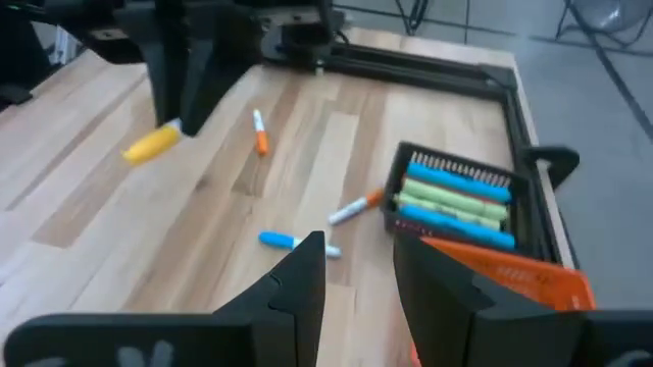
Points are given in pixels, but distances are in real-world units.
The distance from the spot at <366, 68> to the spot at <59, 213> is four hundred seventy-one millimetres.
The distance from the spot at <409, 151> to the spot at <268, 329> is three hundred seventy-one millimetres.
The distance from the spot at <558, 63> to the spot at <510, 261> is two thousand five hundred sixty-four millimetres.
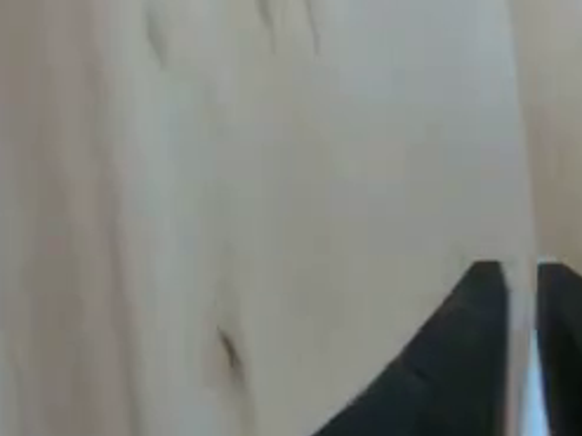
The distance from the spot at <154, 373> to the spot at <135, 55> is seventy-three millimetres.
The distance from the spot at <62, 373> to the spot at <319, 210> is seventy-one millimetres.
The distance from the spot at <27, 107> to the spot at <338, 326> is eighty-eight millimetres.
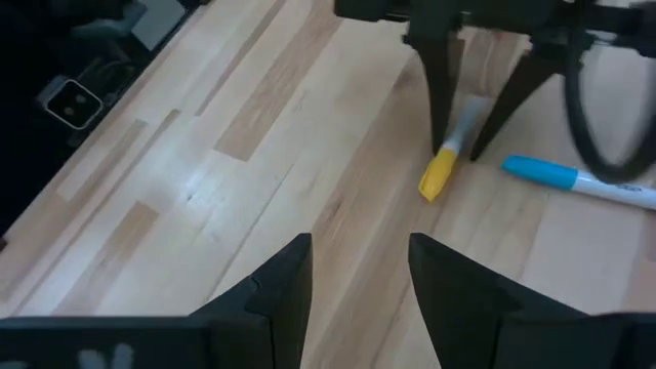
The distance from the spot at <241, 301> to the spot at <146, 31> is four hundred ninety-one millimetres.
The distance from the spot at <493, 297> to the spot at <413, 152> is one hundred eighty-six millimetres.
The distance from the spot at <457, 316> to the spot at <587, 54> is two hundred fifty-four millimetres.
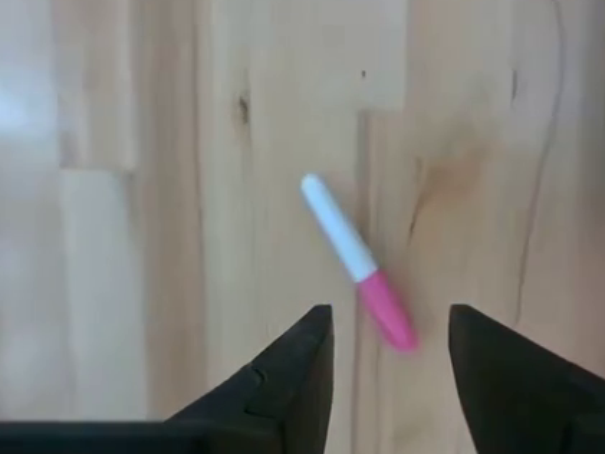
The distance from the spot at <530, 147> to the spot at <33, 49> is two hundred forty-two millimetres.
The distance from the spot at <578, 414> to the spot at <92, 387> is two hundred sixty-two millimetres.
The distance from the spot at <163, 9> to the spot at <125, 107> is forty-nine millimetres.
